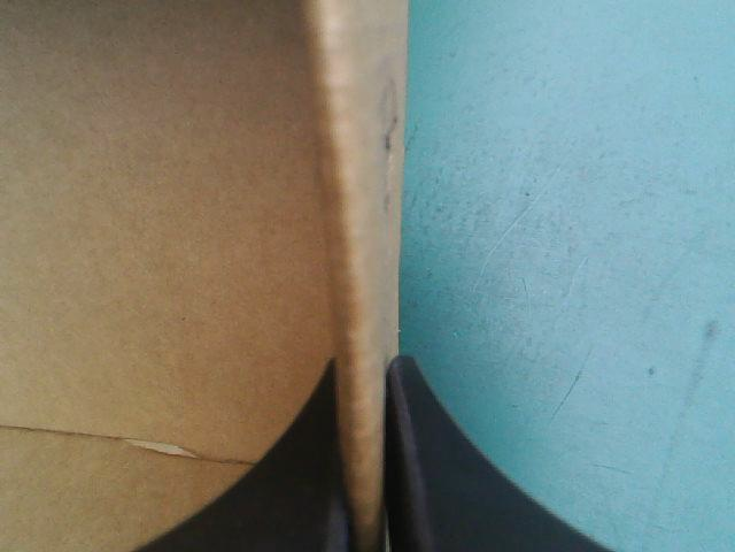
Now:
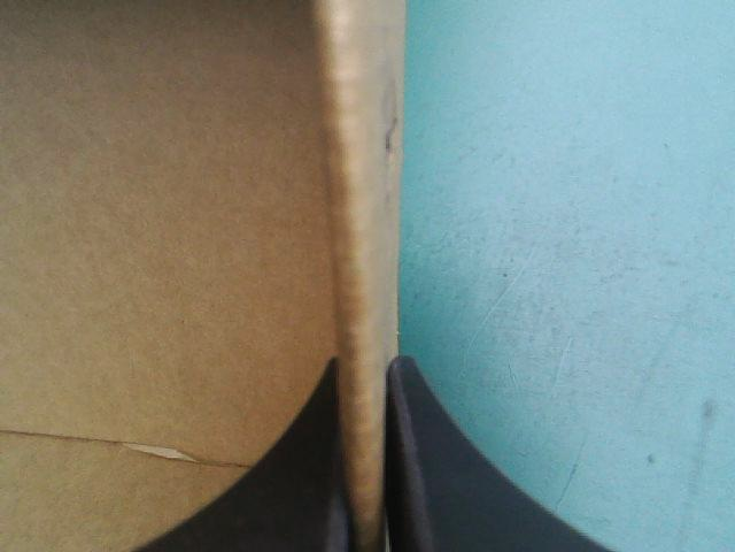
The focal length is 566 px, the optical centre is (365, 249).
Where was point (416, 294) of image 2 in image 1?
[438, 208]
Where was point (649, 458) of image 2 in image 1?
[650, 369]
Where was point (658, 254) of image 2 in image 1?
[678, 182]
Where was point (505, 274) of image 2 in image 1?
[528, 193]
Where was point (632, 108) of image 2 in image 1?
[666, 39]
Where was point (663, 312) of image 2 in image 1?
[677, 237]
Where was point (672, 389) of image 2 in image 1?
[678, 308]
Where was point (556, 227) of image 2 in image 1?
[581, 150]
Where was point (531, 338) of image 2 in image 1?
[547, 255]
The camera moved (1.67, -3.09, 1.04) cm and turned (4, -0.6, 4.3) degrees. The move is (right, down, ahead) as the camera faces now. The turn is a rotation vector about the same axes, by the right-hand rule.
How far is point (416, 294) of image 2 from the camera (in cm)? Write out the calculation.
Match in image 1: (438, 208)
Lens distortion: small
With the camera's turn undone = (438, 208) rotated by (-4, 0.6, -4.3) degrees = (442, 242)
Parallax in y = 242 − 294 = -52 px
Pixels from centre = 242 − 249 = -7 px
Depth = (focal length × move down − pixels from centre × move ahead) ÷ parallax = (566 × (-3.09) − (-7) × 1.04) ÷ (-52) = (-1748.94 − (-7.28)) ÷ (-52) = -1741.66 ÷ (-52) = 33.5 cm
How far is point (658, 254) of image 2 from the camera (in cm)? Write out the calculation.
Match in image 1: (678, 182)
Lens distortion: small
With the camera's turn undone = (678, 182) rotated by (-4, 0.6, -4.3) degrees = (679, 198)
Parallax in y = 198 − 254 = -56 px
Pixels from centre = 198 − 249 = -51 px
Depth = (focal length × move down − pixels from centre × move ahead) ÷ parallax = (566 × (-3.09) − (-51) × 1.04) ÷ (-56) = (-1748.94 − (-53.04)) ÷ (-56) = -1695.9 ÷ (-56) = 30.3 cm
